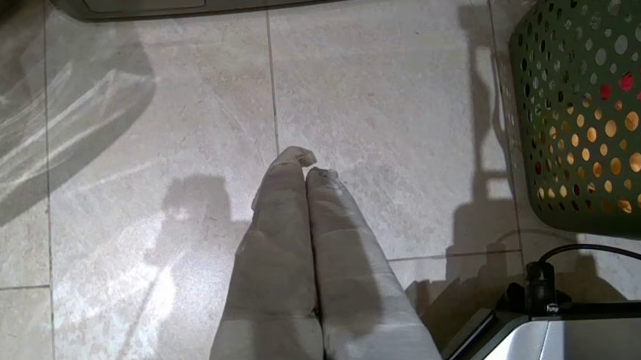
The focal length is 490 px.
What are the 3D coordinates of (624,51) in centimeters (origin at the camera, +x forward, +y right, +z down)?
(49.8, 28.2, -11.9)

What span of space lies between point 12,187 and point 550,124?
723 millimetres

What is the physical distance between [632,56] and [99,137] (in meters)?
0.631

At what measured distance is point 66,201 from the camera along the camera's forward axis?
65.1 cm

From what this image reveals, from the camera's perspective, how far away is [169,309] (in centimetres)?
64.8

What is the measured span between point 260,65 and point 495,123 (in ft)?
1.147

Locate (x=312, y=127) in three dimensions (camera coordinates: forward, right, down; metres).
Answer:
(0.709, -0.014, -0.076)

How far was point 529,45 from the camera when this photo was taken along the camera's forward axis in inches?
26.84

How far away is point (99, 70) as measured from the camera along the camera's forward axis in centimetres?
68.3

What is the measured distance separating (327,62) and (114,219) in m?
0.382

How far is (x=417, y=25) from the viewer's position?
749mm

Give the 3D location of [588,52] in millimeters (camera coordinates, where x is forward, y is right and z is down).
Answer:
(554, 279, -133)

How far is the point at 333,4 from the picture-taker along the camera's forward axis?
0.737 metres

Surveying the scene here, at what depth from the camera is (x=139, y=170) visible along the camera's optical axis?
67.0 cm

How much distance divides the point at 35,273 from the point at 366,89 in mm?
541

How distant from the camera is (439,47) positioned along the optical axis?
749mm

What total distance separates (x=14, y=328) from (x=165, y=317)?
0.212m

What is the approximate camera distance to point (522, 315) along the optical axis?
0.456 metres
